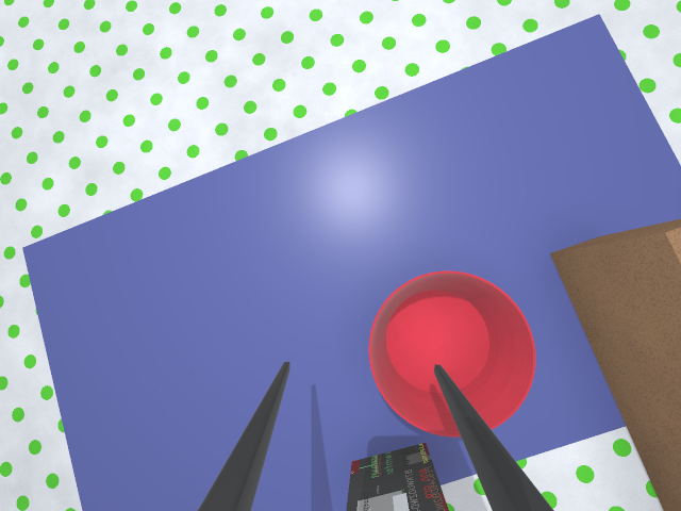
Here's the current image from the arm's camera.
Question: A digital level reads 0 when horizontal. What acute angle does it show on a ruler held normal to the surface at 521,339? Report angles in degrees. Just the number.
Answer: 13

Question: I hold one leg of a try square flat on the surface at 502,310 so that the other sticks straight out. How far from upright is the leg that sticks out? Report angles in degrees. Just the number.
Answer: 75

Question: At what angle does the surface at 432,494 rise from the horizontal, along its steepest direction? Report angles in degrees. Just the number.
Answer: 90

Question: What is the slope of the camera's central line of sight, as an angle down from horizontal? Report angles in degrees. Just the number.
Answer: 82

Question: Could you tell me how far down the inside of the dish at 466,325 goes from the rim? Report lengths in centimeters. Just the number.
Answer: 4

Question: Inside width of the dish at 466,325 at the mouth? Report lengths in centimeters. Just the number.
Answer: 10

